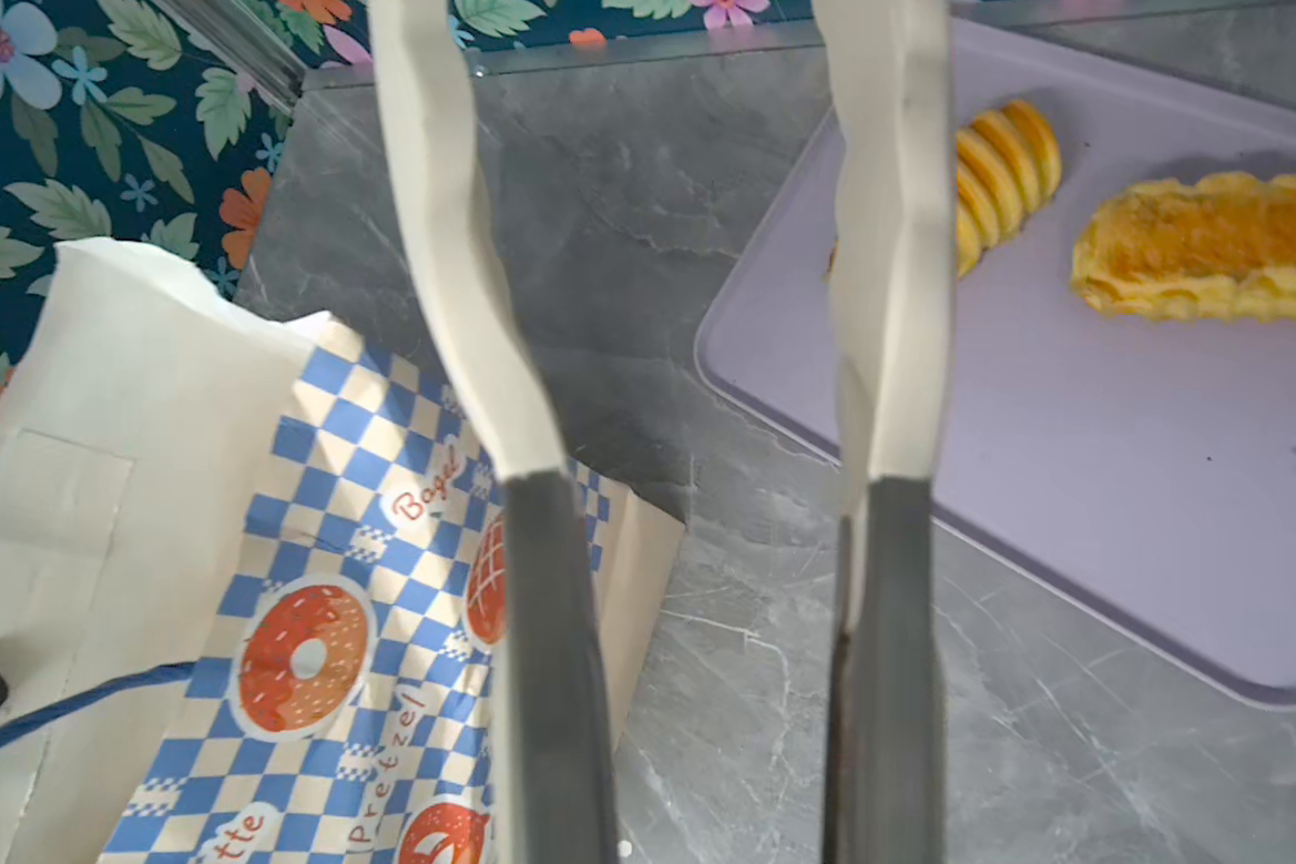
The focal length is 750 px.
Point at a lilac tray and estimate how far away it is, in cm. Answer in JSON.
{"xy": [1217, 479], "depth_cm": 37.8}
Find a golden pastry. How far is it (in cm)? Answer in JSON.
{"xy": [1291, 247], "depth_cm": 35.3}
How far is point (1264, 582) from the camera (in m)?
0.362
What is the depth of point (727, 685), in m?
0.442
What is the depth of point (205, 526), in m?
0.335
